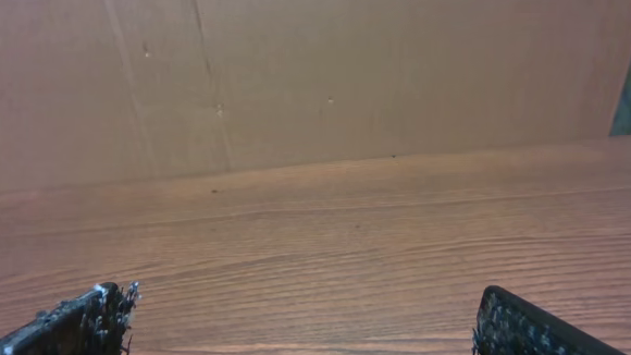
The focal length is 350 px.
which is nearer, the point at x=40, y=13 or the point at x=39, y=282
Tell me briefly.
The point at x=39, y=282 is the nearer one.
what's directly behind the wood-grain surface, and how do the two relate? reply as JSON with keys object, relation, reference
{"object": "plain brown panel", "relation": "behind", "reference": "wood-grain surface"}
Work out how far the point at x=262, y=301 is from the camera's viewpoint. [mm] Tell me briefly.
Estimated at 350 mm.
Compute the depth of the brown board wall located at x=311, y=65 in camera coordinates. [mm] Tell me briefly.
I'd say 570 mm.
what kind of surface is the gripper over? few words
brown wood-grain tabletop
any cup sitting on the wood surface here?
No, there's no cup on it.
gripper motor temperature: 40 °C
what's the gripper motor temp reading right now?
The gripper motor temperature reads 40 °C.
Checking: how far is the point at x=146, y=183 from my camera right now? [mm] Tell me briefly.
Maybe 644 mm.
